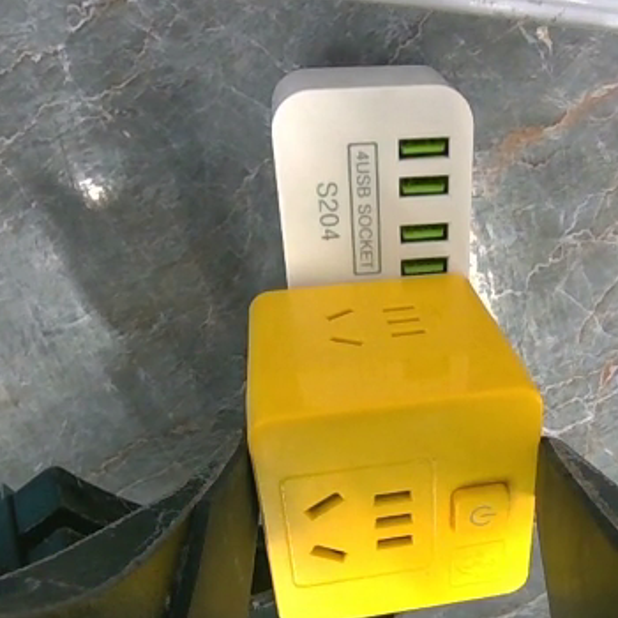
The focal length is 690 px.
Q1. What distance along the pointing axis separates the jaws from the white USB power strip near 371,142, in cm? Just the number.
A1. 7.1

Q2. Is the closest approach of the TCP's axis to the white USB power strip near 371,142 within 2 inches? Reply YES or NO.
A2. YES

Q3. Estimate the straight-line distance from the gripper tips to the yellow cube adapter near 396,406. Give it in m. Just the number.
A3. 0.017

